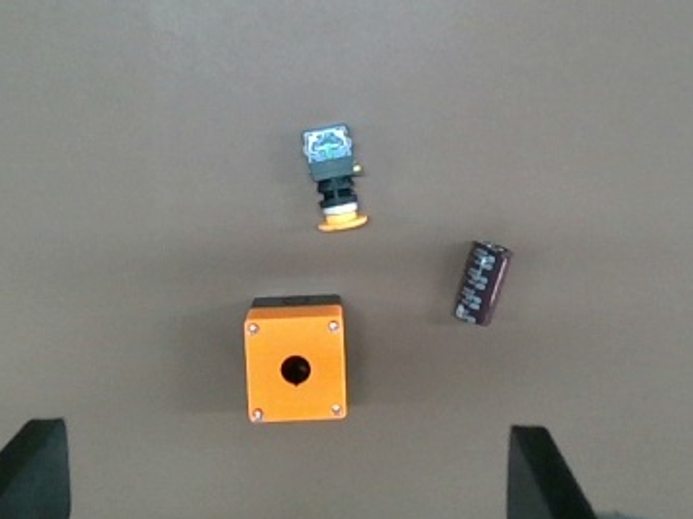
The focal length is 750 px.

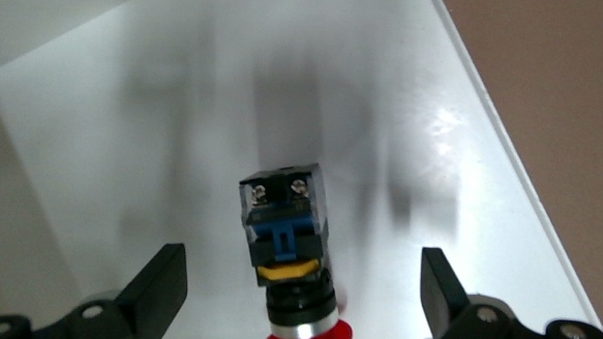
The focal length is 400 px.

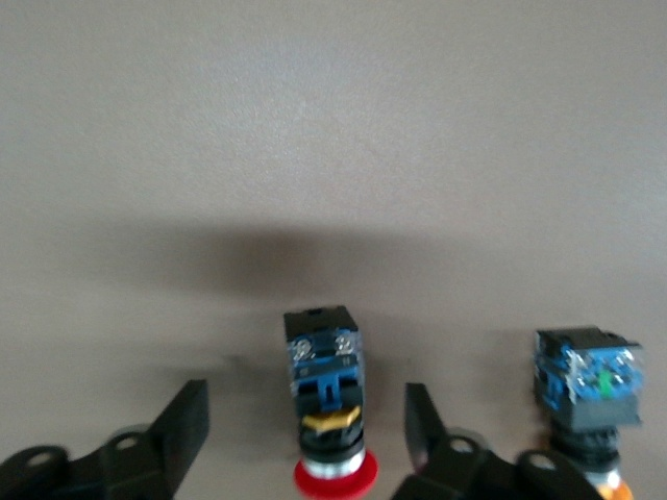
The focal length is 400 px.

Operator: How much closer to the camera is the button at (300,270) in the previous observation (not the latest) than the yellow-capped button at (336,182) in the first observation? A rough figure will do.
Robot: 42 cm
